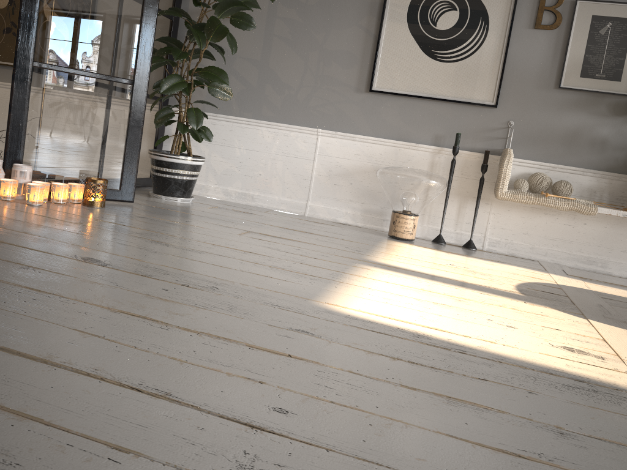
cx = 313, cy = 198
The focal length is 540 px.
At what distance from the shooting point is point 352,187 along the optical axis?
11.9 ft

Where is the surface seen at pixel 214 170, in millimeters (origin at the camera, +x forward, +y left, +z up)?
(3901, 716, 199)

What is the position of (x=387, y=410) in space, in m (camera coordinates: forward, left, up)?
(1.02, -0.14, -0.40)

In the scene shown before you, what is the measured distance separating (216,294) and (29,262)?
57cm

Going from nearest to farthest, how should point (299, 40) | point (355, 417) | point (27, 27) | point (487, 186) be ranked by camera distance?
point (355, 417), point (27, 27), point (487, 186), point (299, 40)

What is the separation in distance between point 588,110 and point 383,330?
2433mm

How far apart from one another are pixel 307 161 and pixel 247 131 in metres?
0.49

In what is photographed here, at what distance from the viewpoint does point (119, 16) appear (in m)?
2.83

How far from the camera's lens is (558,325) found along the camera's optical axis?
1840 millimetres

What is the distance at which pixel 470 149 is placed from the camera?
3.43 m

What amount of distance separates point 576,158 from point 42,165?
3013 mm

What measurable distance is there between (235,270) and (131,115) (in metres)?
1.42

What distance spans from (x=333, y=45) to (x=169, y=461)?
10.5ft

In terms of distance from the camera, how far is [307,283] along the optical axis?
1.89 meters

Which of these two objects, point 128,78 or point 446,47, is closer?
point 128,78

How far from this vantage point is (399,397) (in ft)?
3.57

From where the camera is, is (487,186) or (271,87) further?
(271,87)

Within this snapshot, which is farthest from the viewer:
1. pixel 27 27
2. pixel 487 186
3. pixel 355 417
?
pixel 487 186

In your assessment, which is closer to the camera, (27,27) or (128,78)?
(27,27)

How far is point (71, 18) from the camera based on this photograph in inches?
107

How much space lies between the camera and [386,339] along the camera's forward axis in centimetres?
142

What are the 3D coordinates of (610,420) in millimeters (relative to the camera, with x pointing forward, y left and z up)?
(1129, -619, -465)

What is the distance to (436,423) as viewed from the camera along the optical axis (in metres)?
1.00
